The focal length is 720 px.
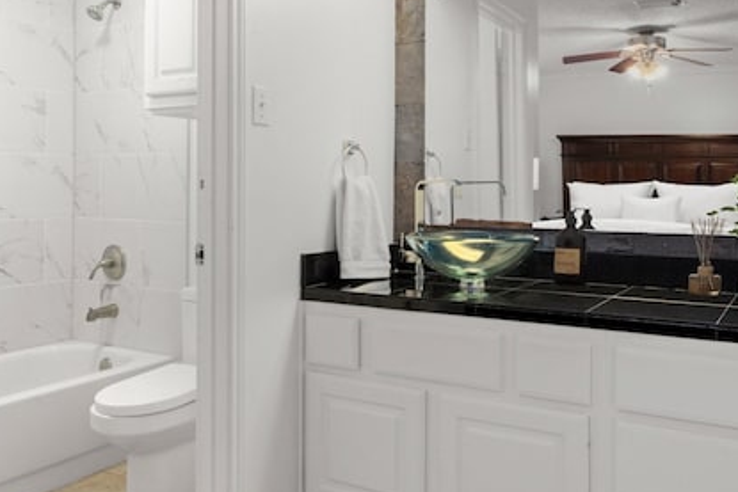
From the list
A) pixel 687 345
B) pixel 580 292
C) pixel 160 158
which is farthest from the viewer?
pixel 160 158

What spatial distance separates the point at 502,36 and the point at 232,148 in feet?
3.60

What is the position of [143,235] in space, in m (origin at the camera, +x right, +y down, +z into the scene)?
(-1.06, -0.06, 3.52)

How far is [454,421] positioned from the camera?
209 centimetres

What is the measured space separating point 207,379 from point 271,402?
0.75 feet

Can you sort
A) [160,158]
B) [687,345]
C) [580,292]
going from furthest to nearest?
[160,158] → [580,292] → [687,345]

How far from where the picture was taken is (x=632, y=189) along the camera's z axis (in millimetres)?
2284

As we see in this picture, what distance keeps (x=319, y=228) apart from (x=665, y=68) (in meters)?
1.25

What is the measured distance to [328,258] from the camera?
8.14 feet

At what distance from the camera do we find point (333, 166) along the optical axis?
2.50 m

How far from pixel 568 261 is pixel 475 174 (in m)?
0.51

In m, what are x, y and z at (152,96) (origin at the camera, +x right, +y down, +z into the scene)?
(-0.83, -0.57, 2.82)

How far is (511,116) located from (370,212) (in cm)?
61

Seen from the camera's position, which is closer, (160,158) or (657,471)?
(657,471)

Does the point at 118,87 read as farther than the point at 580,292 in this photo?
Yes

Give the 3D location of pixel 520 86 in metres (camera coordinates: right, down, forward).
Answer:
(0.54, -0.57, 2.52)

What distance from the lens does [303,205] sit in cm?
237

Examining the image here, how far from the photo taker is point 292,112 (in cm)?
230

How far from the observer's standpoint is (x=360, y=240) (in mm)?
2487

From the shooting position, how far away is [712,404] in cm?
168

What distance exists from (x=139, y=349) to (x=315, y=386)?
4.95 ft

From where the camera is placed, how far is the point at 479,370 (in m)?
2.03
